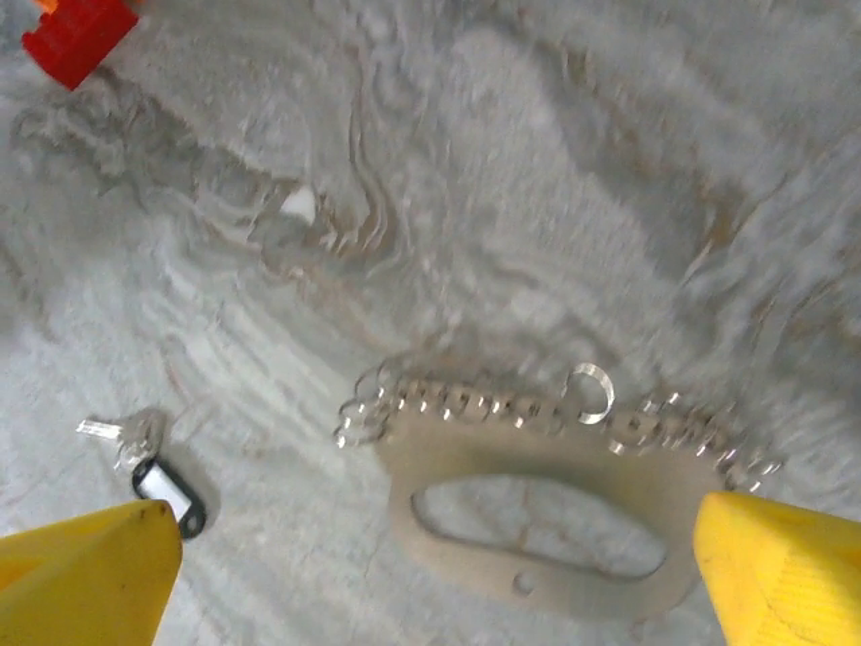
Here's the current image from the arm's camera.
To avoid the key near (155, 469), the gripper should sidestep right.
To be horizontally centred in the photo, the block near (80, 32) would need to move right.
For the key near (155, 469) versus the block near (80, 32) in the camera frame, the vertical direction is down.
